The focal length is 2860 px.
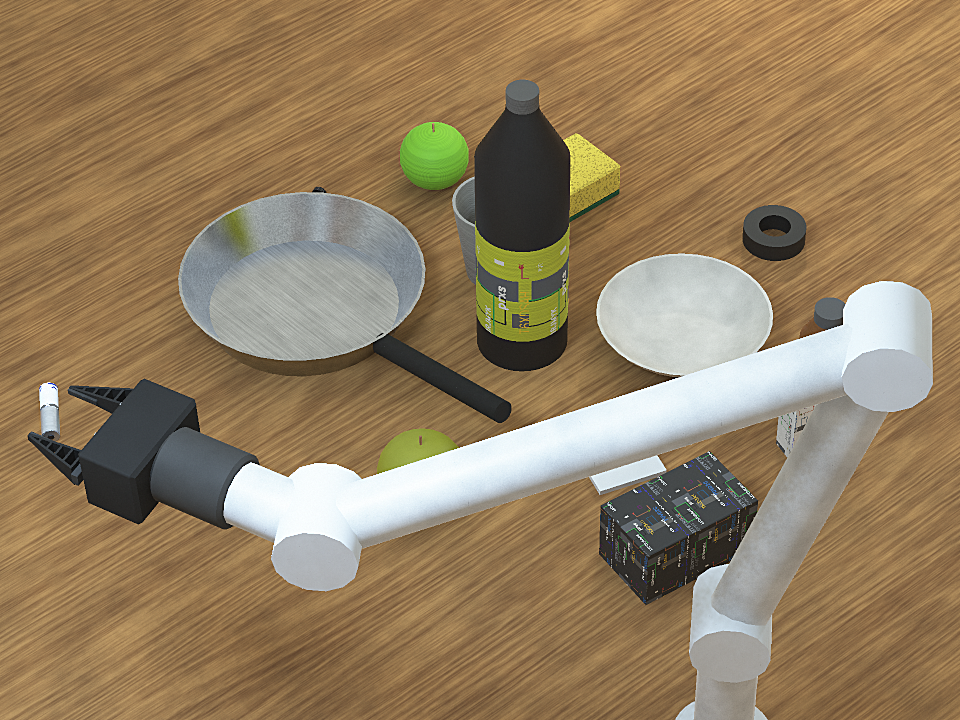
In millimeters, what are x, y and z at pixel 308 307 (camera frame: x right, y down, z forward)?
(-168, -51, 2804)

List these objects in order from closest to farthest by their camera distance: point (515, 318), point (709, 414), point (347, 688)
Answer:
point (709, 414) < point (347, 688) < point (515, 318)

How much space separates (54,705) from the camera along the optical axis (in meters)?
2.46

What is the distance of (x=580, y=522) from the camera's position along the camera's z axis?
8.546 ft

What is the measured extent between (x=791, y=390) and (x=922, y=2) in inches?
47.51

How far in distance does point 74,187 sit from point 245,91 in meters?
0.23

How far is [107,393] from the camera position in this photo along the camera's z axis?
220.2cm

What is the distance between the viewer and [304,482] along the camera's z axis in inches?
82.94

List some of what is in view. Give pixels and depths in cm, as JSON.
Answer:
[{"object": "battery", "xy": [49, 411], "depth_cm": 219.0}, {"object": "bottle", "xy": [522, 236], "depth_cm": 262.1}]

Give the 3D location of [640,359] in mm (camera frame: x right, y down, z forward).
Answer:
(154, 0, 2739)

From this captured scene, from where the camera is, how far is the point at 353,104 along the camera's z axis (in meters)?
3.03

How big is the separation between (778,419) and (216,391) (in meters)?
0.53

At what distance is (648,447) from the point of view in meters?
2.06

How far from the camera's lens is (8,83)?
306.1 centimetres

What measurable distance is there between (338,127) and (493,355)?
39.0cm

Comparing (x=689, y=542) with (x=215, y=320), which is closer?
(x=689, y=542)

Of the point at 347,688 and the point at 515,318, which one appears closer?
the point at 347,688

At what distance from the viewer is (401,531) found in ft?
6.87
